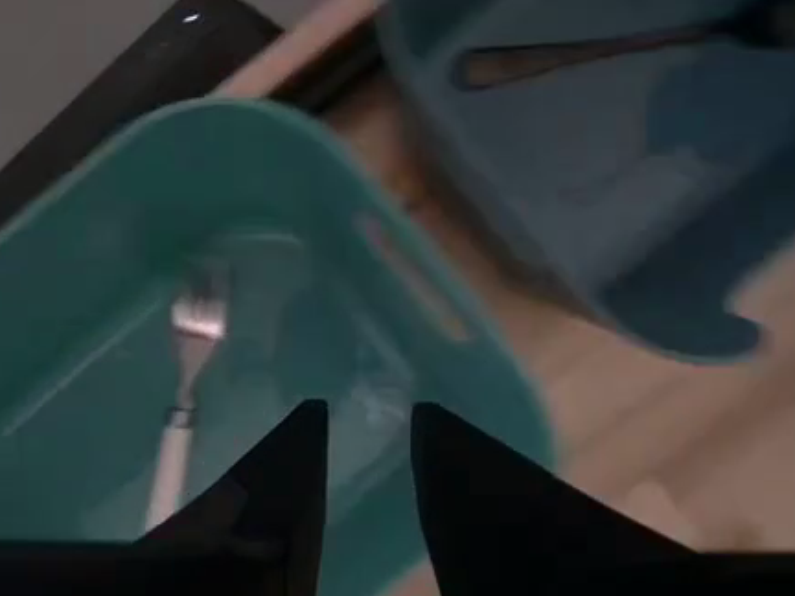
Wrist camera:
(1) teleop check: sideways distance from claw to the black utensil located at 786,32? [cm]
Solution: Estimate: 22 cm right.
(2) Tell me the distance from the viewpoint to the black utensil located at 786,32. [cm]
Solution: The camera is 29 cm from the black utensil located at 786,32.
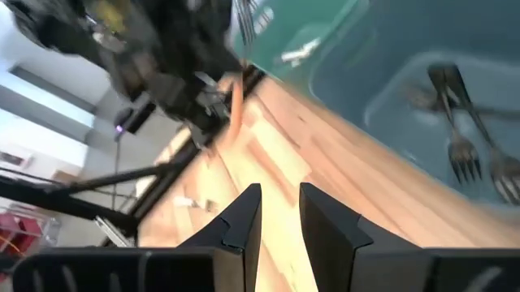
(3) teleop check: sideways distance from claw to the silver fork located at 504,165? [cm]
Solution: Estimate: 23 cm right.
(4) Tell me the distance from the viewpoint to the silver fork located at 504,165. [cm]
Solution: The camera is 26 cm from the silver fork located at 504,165.
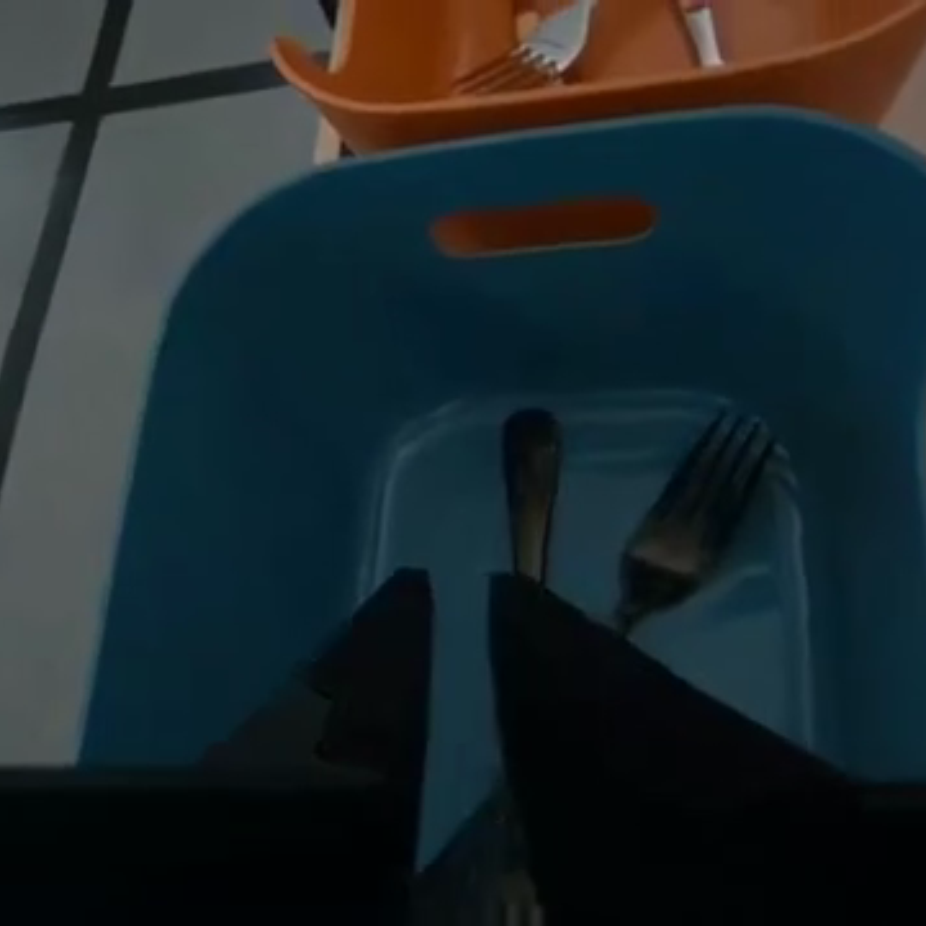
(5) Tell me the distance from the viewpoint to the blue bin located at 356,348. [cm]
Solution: The camera is 27 cm from the blue bin located at 356,348.
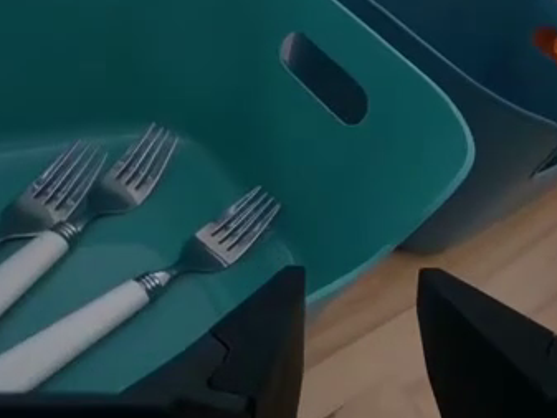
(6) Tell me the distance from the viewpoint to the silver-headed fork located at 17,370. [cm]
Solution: The camera is 18 cm from the silver-headed fork located at 17,370.
